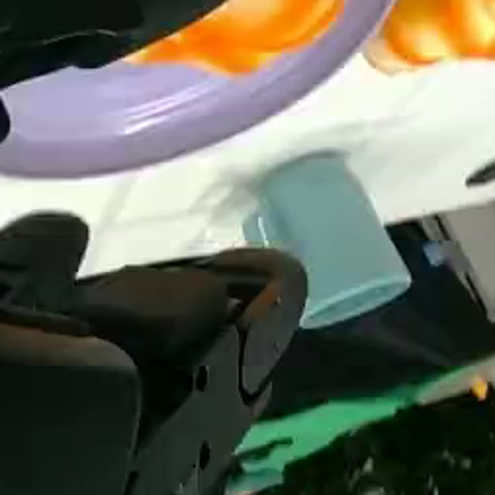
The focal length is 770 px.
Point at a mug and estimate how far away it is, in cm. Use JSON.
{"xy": [315, 216], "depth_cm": 47.9}
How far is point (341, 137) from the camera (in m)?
0.487
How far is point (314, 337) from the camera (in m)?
1.028
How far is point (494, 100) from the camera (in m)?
0.514
